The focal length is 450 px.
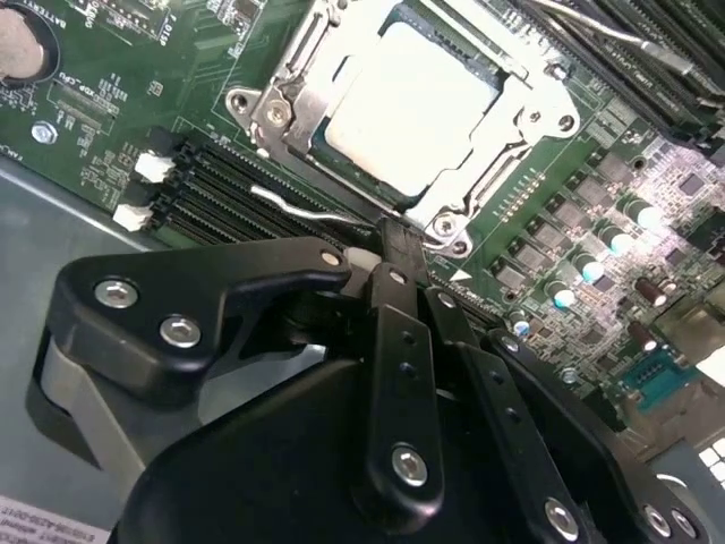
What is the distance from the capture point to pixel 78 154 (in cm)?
15.9

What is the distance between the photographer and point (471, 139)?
148 mm

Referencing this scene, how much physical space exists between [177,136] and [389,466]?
124mm

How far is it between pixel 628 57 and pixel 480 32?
0.158ft

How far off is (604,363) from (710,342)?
0.143 feet

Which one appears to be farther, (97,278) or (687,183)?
(687,183)

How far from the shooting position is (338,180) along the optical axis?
0.160 meters

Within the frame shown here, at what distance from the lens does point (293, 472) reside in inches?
2.43

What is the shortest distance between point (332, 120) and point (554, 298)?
108 millimetres

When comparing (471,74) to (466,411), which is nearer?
(466,411)

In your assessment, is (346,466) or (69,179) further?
(69,179)

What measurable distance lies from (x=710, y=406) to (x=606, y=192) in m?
0.100

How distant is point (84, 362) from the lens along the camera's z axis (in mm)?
68

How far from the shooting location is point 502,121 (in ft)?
0.479

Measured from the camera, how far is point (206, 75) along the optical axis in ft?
0.480

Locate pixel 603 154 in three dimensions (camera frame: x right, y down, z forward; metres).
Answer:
(0.085, -0.040, 0.156)

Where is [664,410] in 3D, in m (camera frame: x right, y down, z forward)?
(0.131, 0.061, 0.192)

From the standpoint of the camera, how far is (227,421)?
2.57 inches

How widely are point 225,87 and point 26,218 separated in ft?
0.295

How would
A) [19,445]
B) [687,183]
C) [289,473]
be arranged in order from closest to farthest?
[289,473]
[687,183]
[19,445]

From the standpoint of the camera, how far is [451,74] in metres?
0.138

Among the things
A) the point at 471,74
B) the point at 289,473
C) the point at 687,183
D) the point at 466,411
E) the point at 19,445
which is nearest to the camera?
the point at 289,473

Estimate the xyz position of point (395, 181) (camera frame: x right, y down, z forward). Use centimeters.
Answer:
(1.2, -3.0, 15.5)
